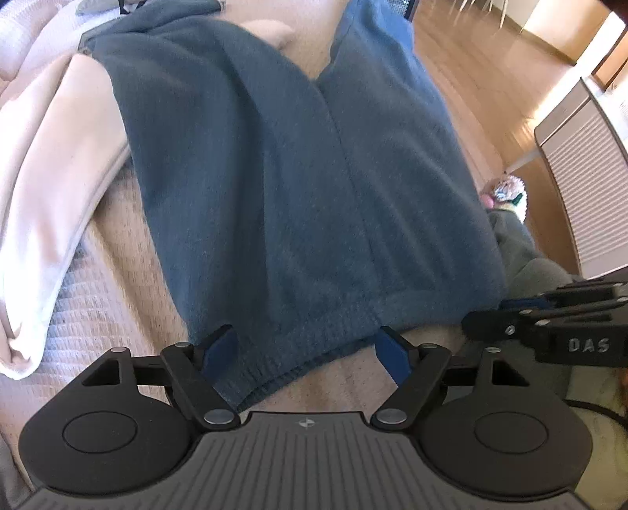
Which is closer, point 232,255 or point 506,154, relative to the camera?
point 232,255

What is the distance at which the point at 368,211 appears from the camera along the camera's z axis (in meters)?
0.159

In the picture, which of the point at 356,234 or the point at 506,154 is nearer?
the point at 356,234

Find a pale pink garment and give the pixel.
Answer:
(51, 188)

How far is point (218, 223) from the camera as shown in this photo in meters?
0.138

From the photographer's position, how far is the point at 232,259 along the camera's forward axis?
0.142 m

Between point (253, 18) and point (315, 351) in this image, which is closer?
point (315, 351)

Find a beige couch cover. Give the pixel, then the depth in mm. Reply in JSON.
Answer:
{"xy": [117, 274], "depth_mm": 153}

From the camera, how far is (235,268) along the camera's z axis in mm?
143

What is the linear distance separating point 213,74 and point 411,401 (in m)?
0.183

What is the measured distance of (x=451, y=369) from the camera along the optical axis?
0.272 ft

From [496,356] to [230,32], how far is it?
0.738 feet

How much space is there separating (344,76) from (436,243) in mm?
128

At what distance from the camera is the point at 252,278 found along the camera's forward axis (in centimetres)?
14.6

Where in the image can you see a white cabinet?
(588, 177)

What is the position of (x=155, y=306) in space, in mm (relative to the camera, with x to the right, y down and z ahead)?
(-87, 25, 153)

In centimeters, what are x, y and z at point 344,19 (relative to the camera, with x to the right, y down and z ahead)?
(3.4, -21.7, 19.3)

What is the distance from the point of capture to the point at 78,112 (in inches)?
5.05

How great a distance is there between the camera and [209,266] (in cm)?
13.6

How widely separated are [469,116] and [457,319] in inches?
37.98
